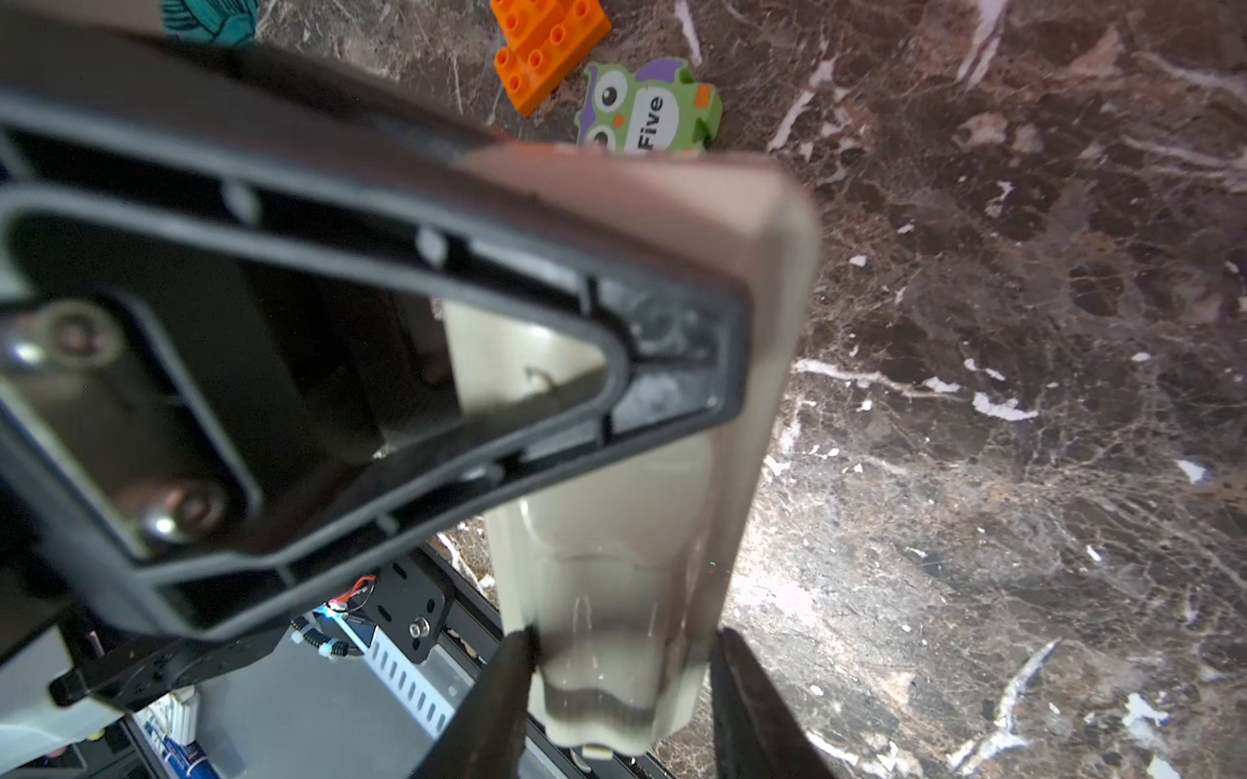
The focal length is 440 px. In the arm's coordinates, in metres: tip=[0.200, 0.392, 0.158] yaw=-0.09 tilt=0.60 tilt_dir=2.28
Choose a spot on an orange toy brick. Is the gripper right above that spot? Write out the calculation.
Orange toy brick: at (552, 30)
Going straight down, the gripper lands at: (614, 654)
Offset right in the picture ≈ -0.092 m
Offset up in the picture ≈ 0.223 m
Picture right, in the arm's axes = (cos(yaw), sin(yaw)) = (cos(-0.09), sin(-0.09)) = (0.996, -0.090)
Picture up, in the arm's axes = (-sin(yaw), cos(yaw)) = (0.090, 0.996)
Move = offset right × picture right + offset up × picture up = -0.092 × (0.996, -0.090) + 0.223 × (0.090, 0.996) = (-0.072, 0.230) m
Target = tip + move = (0.200, 0.392) + (-0.072, 0.230) = (0.128, 0.622) m
Distance to move = √((-0.072)² + 0.230²) = 0.241 m
Lined up (within 0.02 m)? 0.241 ≥ 0.02, so no
